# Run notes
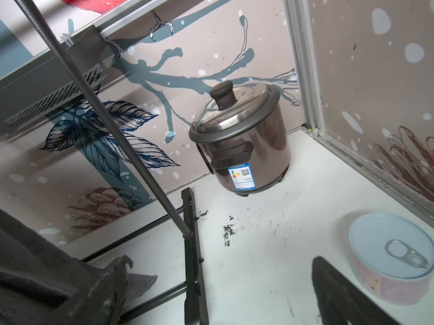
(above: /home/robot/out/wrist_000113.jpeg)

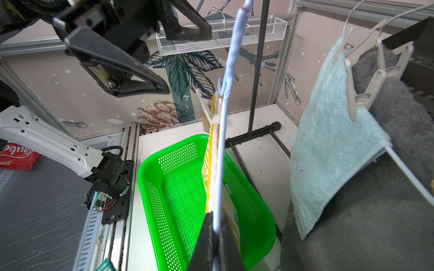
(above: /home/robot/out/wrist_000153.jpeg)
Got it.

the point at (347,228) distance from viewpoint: 19.4 cm.
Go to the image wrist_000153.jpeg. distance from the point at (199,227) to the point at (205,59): 58.4 cm.
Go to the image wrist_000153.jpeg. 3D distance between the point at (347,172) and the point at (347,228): 7.2 cm.
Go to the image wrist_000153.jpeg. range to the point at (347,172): 18.1 cm.
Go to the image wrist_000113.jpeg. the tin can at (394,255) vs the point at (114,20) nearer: The tin can at (394,255).
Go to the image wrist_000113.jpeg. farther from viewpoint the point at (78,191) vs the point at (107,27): The point at (78,191).
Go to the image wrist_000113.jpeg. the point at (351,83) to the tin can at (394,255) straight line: 29.5 cm.
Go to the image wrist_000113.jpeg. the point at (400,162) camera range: 33.5 cm.
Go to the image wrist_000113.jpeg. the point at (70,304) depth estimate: 6.6 cm.
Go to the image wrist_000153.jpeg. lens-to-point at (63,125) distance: 65.1 cm.
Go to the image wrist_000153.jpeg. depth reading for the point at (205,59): 64.8 cm.
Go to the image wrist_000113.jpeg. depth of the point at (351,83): 35.8 cm.
